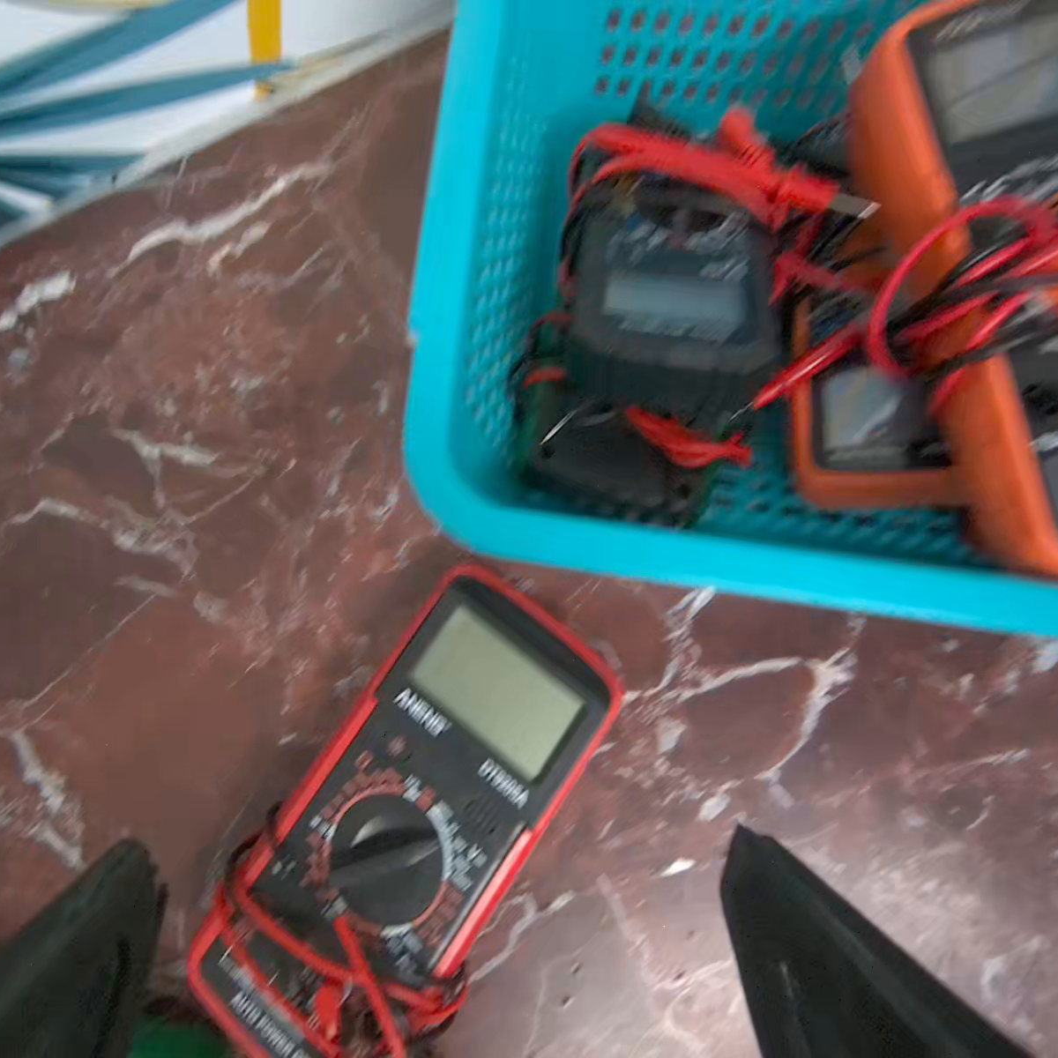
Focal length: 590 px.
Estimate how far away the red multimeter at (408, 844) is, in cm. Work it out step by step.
Actual size ≈ 8.5 cm
Opposite edges: (311, 769), (494, 910)
Apparent size = √((494 − 311)² + (910 − 769)²) = 231 px
Distance = focal length × actual size / apparent size = 590 × 8.5 / 231 = 21.7 cm
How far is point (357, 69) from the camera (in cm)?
33.4
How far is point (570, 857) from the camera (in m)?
0.25
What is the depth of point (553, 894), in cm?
25.0
